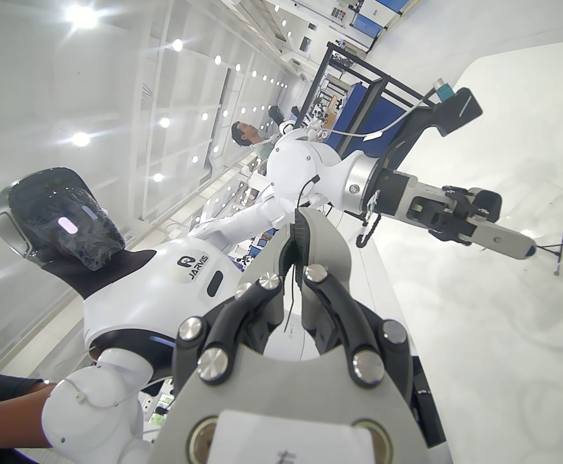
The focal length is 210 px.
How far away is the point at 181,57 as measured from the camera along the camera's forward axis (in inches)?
153.13

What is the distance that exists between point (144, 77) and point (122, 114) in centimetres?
75.8

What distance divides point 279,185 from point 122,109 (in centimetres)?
448.4

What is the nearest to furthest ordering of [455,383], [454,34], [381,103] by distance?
[455,383] < [381,103] < [454,34]

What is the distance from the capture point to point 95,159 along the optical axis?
3372mm

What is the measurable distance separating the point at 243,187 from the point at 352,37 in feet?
15.325

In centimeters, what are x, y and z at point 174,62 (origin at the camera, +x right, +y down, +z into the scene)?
(-201.8, -311.6, 381.8)

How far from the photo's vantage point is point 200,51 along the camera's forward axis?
13.925 feet

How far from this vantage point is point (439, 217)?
0.204 meters

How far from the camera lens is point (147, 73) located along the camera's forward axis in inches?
135.69

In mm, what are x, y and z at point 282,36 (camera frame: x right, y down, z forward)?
(43, -5222, 5562)

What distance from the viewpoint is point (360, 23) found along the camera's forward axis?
4.434 meters

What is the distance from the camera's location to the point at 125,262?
1.475 feet

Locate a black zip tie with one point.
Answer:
(291, 302)

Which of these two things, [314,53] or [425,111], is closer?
[425,111]

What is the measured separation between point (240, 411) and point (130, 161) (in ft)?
16.722

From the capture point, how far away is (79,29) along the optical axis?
2.268m

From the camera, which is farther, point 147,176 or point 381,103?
point 147,176
